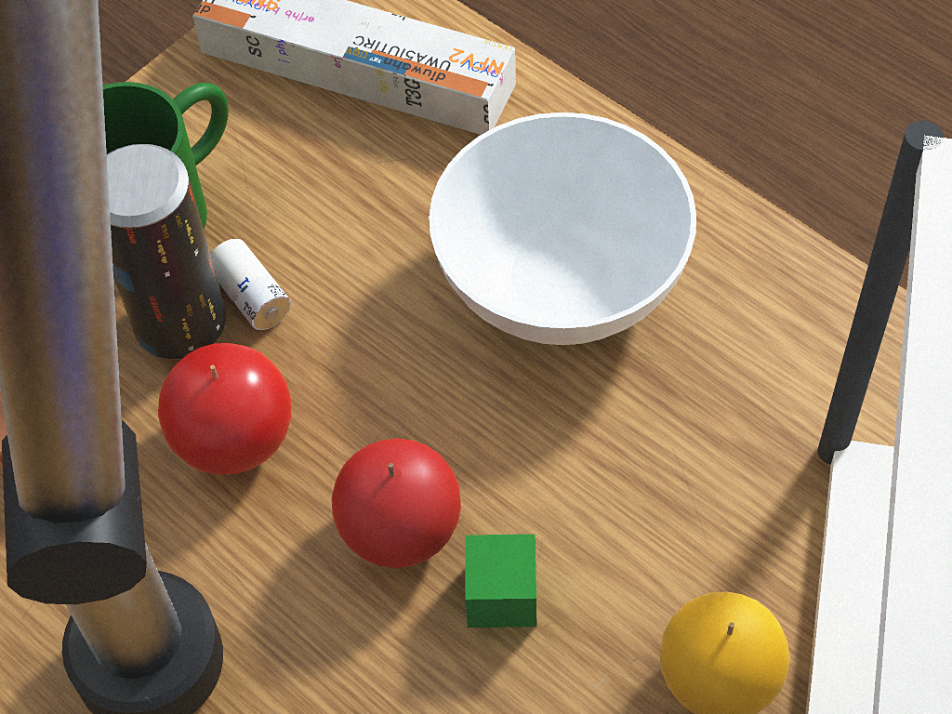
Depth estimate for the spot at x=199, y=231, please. ~0.922 m
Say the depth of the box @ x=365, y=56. ~1.059 m
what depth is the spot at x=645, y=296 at ~0.981 m
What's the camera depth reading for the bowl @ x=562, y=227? ~1.024 m
